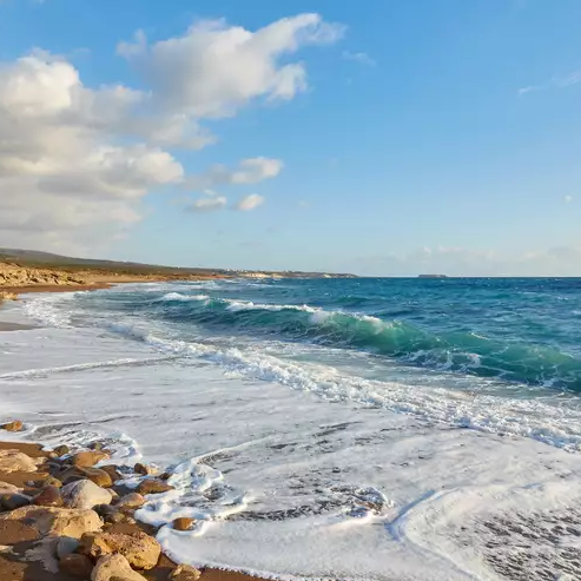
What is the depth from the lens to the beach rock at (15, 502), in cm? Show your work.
Edges: (0, 504), (30, 498)
True size parallel to the image plane ≈ 24.6 cm
Size in the image = √((30 − 0)² + (504 − 498)²) = 31 px
Focal length ≈ 510 px
Distance = focal length × true size / size in the image = 510 × 24.6 / 31 = 404.7 cm
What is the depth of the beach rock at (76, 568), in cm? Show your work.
Edges: (59, 560), (92, 570)
True size parallel to the image plane ≈ 21.0 cm
Size in the image = √((92 − 59)² + (570 − 560)²) = 34 px
Distance = focal length × true size / size in the image = 510 × 21.0 / 34 = 315.0 cm
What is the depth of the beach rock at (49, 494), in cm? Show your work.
Edges: (32, 500), (62, 500)
True size parallel to the image plane ≈ 24.1 cm
Size in the image = 62 − 32 = 30 px
Distance = focal length × true size / size in the image = 510 × 24.1 / 30 = 409.7 cm
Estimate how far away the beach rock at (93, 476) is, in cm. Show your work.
Edges: (81, 469), (112, 484)
True size parallel to the image plane ≈ 32.9 cm
Size in the image = √((112 − 81)² + (484 − 469)²) = 34 px
Distance = focal length × true size / size in the image = 510 × 32.9 / 34 = 493.5 cm
